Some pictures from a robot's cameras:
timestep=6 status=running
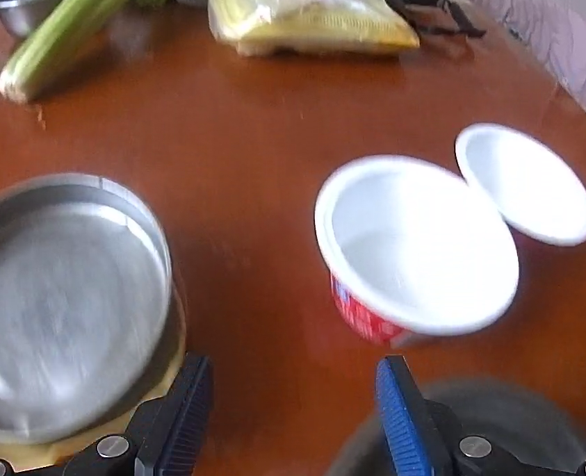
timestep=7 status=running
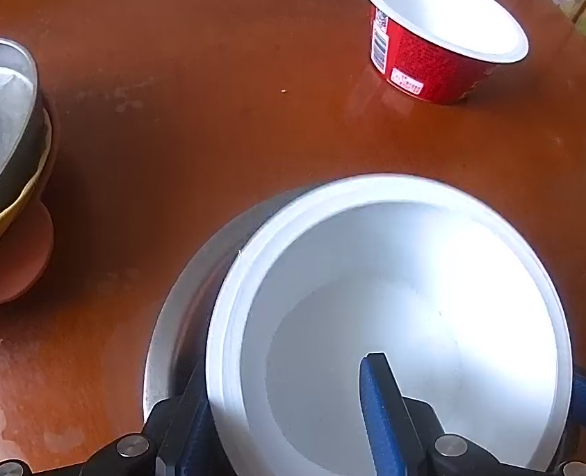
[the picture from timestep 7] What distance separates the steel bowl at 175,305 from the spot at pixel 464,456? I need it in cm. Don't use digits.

Nine centimetres.

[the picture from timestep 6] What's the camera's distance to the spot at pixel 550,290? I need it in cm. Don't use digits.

Twenty-six centimetres.

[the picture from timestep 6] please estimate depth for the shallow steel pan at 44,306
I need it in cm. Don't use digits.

Eighteen centimetres.

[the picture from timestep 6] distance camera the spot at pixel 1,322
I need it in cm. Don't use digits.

Eighteen centimetres.

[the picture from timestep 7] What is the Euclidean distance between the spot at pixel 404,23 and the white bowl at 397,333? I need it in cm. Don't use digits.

Sixteen centimetres.

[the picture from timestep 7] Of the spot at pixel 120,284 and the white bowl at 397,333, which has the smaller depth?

The white bowl at 397,333.

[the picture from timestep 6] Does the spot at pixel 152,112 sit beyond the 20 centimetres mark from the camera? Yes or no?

Yes.

